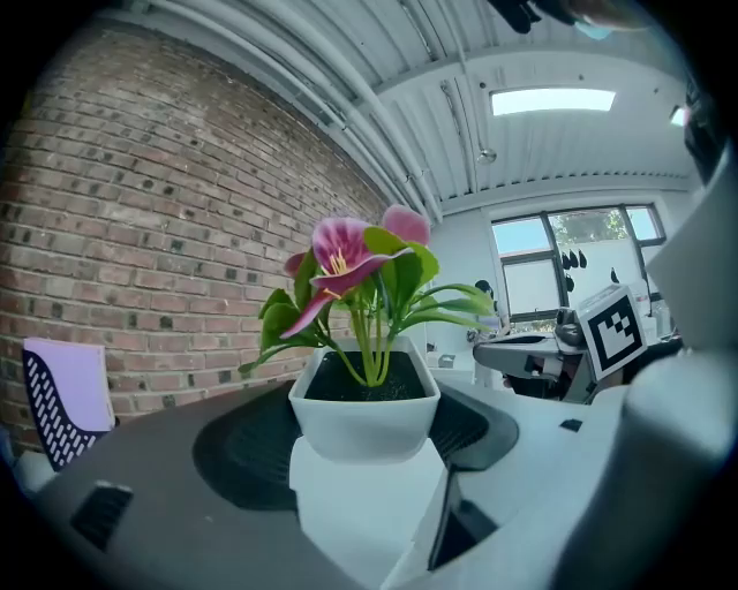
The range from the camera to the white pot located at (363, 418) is 0.065 meters.
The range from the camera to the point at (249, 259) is 0.578 meters.
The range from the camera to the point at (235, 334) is 0.508 meters.
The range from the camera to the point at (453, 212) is 2.436 meters.
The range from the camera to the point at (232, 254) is 0.521 meters.
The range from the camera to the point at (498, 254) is 2.097 meters.
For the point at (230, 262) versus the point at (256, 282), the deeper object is the point at (256, 282).
